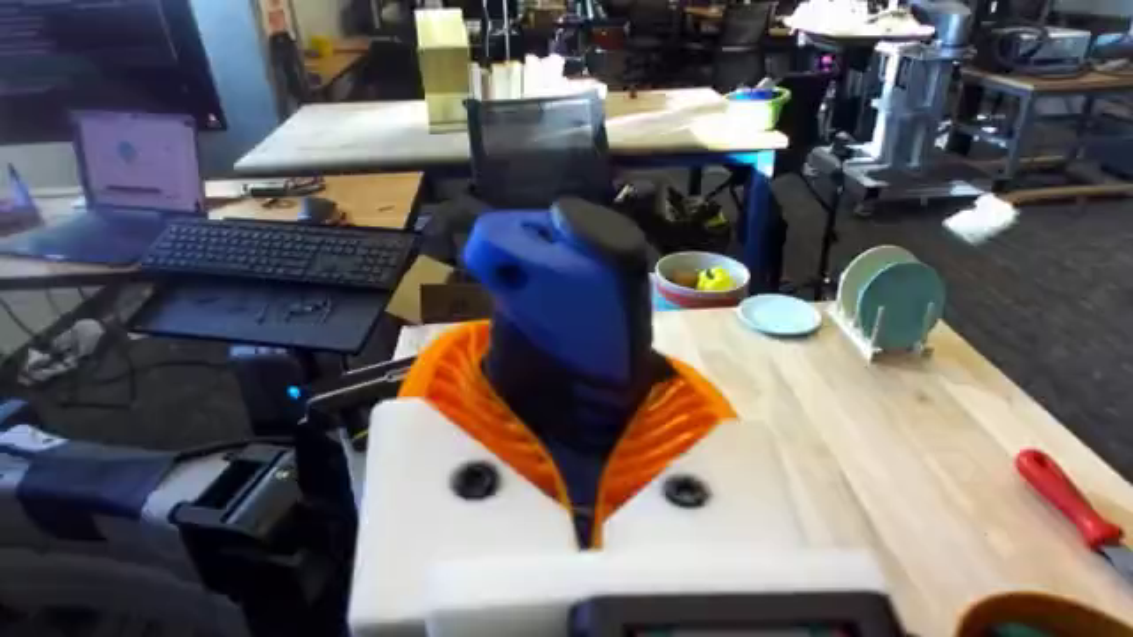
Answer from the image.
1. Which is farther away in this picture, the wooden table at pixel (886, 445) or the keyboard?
the keyboard
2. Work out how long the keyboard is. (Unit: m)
0.437 m
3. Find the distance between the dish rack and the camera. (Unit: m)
0.814 m
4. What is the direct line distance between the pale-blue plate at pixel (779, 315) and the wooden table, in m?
0.279 m
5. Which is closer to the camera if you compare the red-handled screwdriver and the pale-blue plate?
the red-handled screwdriver
